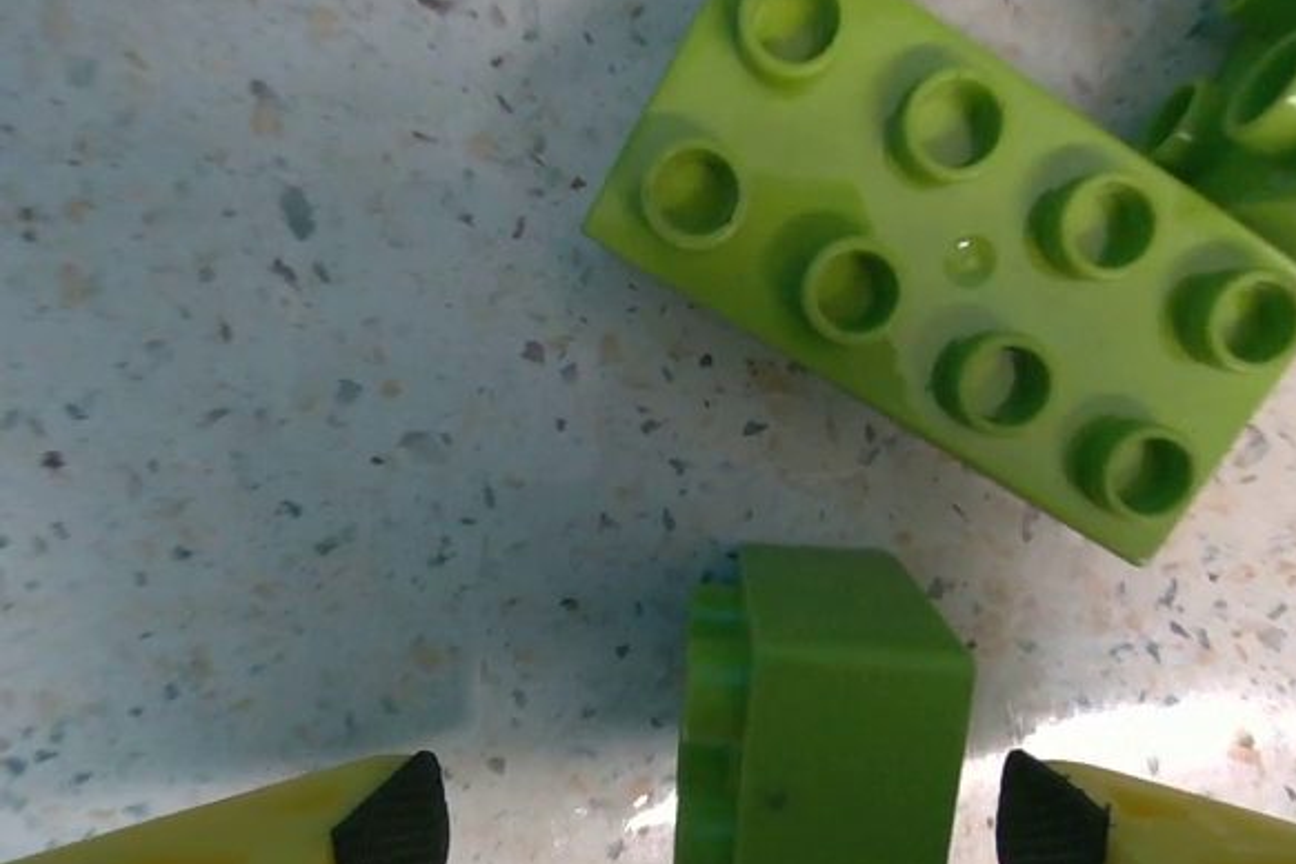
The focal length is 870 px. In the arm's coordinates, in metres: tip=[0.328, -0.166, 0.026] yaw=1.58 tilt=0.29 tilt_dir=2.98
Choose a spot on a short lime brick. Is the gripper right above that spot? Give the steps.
Short lime brick: pixel (823, 787)
Spot straight below the gripper: (722, 802)
Gap right in the image ≈ 0.008 m
Gap up in the image ≈ 0.011 m
Image right, in the arm's axes = (cos(yaw), sin(yaw)) = (cos(1.58), sin(1.58)) = (-0.009, 1.000)
Image up, in the arm's axes = (-sin(yaw), cos(yaw)) = (-1.000, -0.009)
Move = gap right × image right + gap up × image up = 0.008 × (-0.009, 1.000) + 0.011 × (-1.000, -0.009) = (-0.011, 0.008) m
Target = tip + move = (0.328, -0.166) + (-0.011, 0.008) = (0.317, -0.158) m
Length of the move = √((-0.011)² + 0.008²) = 0.014 m
Lined up (within 0.02 m)? 0.014 < 0.02, so yes
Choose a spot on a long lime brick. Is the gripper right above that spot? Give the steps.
Long lime brick: pixel (968, 265)
Spot straight below the gripper: (722, 802)
Gap right in the image ≈ 0.022 m
Gap up in the image ≈ 0.056 m
Image right, in the arm's axes = (cos(yaw), sin(yaw)) = (cos(1.58), sin(1.58)) = (-0.009, 1.000)
Image up, in the arm's axes = (-sin(yaw), cos(yaw)) = (-1.000, -0.009)
Move = gap right × image right + gap up × image up = 0.022 × (-0.009, 1.000) + 0.056 × (-1.000, -0.009) = (-0.056, 0.021) m
Target = tip + move = (0.328, -0.166) + (-0.056, 0.021) = (0.272, -0.145) m
Length of the move = √((-0.056)² + 0.021²) = 0.060 m
Lined up (within 0.02 m)? 0.060 ≥ 0.02, so no
